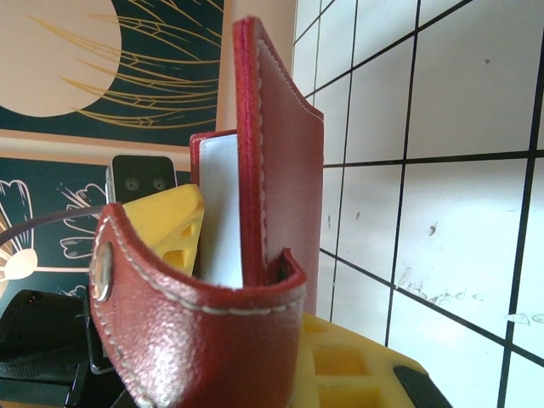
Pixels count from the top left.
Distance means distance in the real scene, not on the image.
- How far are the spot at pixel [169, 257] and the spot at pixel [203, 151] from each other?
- ~53 millimeters.
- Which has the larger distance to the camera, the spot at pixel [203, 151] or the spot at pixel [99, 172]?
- The spot at pixel [99, 172].
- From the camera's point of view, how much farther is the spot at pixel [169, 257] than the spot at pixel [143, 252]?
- ~90 millimeters.
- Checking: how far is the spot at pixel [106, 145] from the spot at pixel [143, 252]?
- ~559 millimeters.
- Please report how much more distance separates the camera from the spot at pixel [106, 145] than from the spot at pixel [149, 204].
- ~404 millimeters.
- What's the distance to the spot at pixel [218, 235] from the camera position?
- ~158 millimeters.
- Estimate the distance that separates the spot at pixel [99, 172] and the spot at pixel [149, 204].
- ~469 millimeters.
